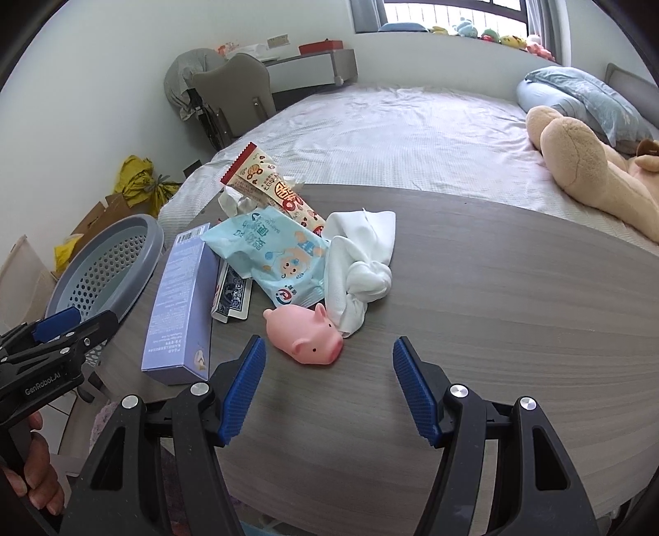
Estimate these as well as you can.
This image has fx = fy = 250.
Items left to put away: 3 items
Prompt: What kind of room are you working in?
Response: A bedroom

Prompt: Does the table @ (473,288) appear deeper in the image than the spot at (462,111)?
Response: No.

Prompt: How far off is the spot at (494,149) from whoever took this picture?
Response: 50.7 centimeters.

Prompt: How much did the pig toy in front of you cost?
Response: Can't tell from the photo

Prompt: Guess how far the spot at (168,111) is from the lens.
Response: 109.6 centimeters.

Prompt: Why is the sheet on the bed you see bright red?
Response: The sheet on the bed is actually white, not red.

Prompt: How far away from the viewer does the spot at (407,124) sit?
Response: 65.1 centimeters.

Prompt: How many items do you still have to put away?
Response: You have 3 items left to put away.

